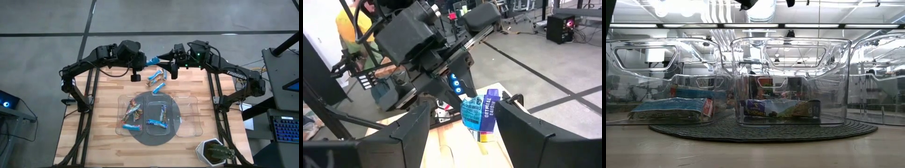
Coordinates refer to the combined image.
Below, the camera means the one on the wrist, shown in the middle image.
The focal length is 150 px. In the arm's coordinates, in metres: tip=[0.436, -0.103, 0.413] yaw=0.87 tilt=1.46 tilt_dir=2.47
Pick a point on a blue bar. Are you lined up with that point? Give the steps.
Blue bar: at (480, 112)
Where the gripper would land, going straight down: (473, 132)
Error right in the picture ≈ 0.009 m
Error up in the picture ≈ 0.006 m
Picture right, in the arm's axes = (cos(yaw), sin(yaw)) = (cos(0.87), sin(0.87)) = (0.645, 0.764)
Picture up, in the arm's axes = (-sin(yaw), cos(yaw)) = (-0.764, 0.645)
Move = error right × picture right + error up × picture up = 0.009 × (0.645, 0.764) + 0.006 × (-0.764, 0.645) = (0.001, 0.011) m
Goal = tip + move = (0.436, -0.103) + (0.001, 0.011) = (0.437, -0.092) m
Distance to move = √(0.001² + 0.011²) = 0.011 m
Lined up (within 0.02 m)? 0.011 < 0.02, so yes
